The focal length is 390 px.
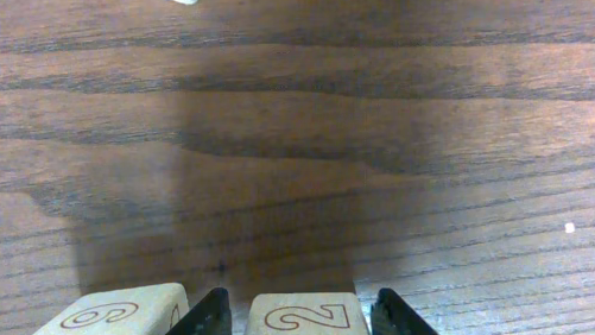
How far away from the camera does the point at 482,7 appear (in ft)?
0.332

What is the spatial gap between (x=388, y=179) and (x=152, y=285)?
7.2cm

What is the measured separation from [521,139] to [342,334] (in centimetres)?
7.1

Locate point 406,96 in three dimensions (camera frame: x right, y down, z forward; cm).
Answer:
(2.9, -1.9, 10.3)

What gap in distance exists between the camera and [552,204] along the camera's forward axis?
0.106m

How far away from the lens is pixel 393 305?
0.273ft

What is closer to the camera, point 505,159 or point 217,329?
point 217,329

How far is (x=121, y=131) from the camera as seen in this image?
0.340ft

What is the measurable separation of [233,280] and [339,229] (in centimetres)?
3.3

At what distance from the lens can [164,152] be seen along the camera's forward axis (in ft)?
0.342

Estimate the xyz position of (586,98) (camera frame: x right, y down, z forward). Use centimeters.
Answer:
(7.8, -1.9, 10.3)

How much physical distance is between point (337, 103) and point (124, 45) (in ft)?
0.191

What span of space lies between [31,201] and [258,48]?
0.075 meters

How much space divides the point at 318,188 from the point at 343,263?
0.022m

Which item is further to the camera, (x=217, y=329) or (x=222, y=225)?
(x=222, y=225)

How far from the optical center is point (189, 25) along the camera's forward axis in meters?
0.101

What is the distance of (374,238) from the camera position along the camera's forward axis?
107 mm

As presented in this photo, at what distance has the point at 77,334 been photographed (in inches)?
3.28

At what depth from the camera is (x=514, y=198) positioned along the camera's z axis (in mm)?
106

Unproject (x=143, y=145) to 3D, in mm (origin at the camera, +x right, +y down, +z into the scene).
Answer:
(-42, -6, 104)

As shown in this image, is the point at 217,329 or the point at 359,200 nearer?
the point at 217,329
